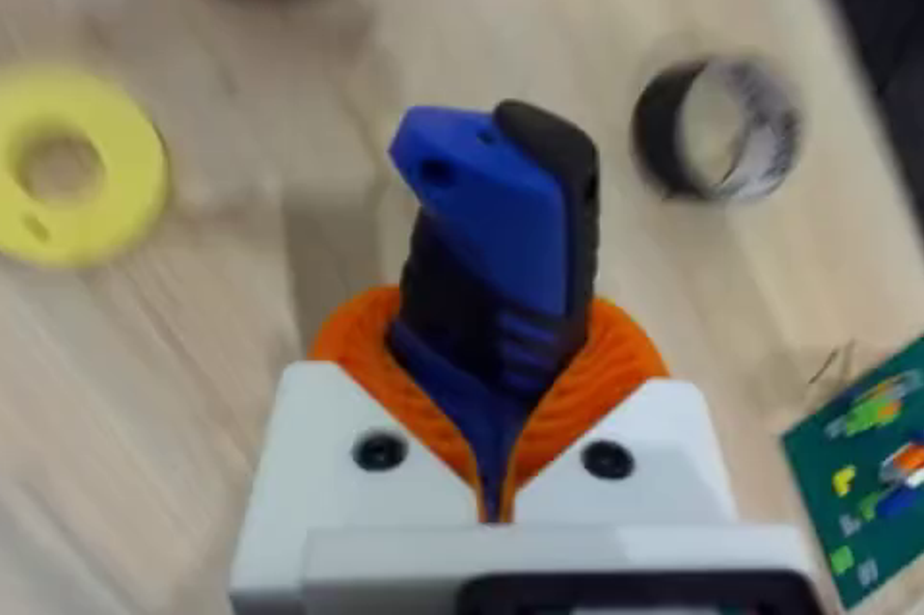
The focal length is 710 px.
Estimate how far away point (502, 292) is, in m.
0.154
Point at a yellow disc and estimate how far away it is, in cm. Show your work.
Pixel: (29, 105)
Edge pixels: (52, 68), (52, 265)
Span in the image = 265 - 68 = 197 px
Physical span ≈ 8.8 cm
Distance from the camera = focal length · physical span / span in the image = 710 · 8.8 / 197 = 31.7 cm
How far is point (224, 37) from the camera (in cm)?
34.9
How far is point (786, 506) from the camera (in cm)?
50.8
